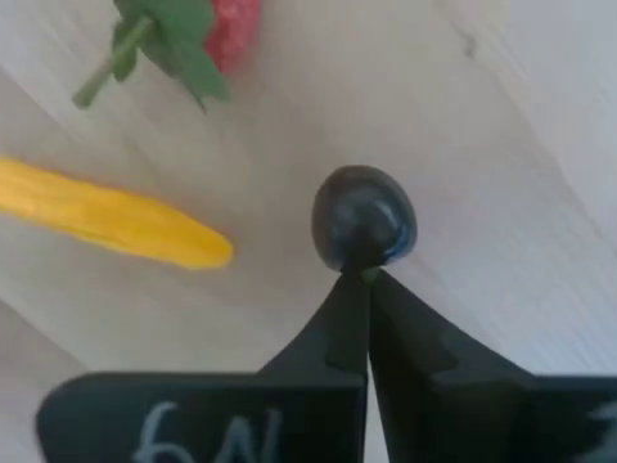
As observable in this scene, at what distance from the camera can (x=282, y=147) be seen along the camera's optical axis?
0.402 feet

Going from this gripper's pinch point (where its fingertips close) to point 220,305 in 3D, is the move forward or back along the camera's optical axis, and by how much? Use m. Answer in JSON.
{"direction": "forward", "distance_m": 0.022}

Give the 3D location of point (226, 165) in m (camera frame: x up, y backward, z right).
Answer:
(0.019, -0.122, -0.023)

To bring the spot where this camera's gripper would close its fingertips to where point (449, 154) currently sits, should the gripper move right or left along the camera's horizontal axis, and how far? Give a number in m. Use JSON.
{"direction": "right", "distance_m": 0.029}

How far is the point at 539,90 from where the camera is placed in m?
0.126

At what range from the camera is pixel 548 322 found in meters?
0.143

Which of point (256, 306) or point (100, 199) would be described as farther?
point (256, 306)

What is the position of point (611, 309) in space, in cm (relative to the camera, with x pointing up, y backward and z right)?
(-2.8, -14.4, 10.8)

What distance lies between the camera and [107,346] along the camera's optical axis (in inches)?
5.08

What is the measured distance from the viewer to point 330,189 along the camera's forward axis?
10.5 cm

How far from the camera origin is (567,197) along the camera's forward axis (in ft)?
0.439

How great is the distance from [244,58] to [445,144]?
64 mm

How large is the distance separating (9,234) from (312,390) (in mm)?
120

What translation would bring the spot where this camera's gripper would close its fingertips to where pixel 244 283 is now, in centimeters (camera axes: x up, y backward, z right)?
(0.3, -2.1, -3.4)

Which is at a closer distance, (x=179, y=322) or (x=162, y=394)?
(x=162, y=394)

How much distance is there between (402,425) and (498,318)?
0.273ft

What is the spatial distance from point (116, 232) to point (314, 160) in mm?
57

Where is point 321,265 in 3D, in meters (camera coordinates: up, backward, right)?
(-0.011, -0.131, 0.004)

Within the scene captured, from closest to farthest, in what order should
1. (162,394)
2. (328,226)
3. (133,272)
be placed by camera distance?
(162,394) → (328,226) → (133,272)

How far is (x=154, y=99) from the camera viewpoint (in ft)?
0.383

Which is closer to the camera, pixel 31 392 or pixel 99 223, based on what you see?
pixel 99 223

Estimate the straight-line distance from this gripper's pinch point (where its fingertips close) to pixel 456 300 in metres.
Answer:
0.046

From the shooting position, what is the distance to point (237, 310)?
13.1 centimetres

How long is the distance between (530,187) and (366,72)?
6.4 cm

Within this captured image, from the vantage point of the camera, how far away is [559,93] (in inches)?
4.99

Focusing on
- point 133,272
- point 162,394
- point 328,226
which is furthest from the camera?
point 133,272
